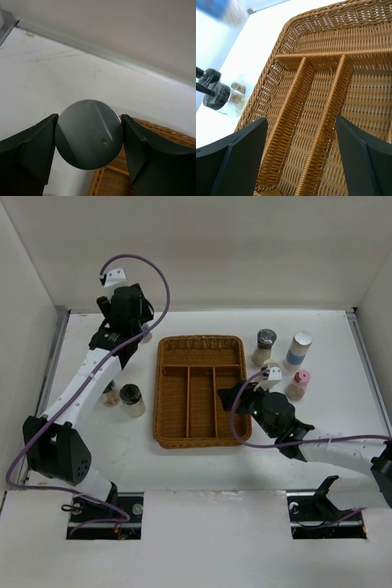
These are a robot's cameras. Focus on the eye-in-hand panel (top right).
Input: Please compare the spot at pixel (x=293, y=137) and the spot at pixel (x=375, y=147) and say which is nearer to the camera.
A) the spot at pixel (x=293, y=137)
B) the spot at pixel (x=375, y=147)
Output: B
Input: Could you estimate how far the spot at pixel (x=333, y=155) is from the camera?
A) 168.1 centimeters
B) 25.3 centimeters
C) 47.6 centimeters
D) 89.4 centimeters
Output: B
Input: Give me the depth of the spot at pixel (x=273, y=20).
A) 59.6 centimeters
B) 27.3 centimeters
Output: A
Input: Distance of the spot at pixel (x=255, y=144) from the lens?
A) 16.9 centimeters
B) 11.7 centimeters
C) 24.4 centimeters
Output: B
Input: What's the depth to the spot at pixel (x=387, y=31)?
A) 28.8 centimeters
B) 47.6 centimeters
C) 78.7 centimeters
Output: A
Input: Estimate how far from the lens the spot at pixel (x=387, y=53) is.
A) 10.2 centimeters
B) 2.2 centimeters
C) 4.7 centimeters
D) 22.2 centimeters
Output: D
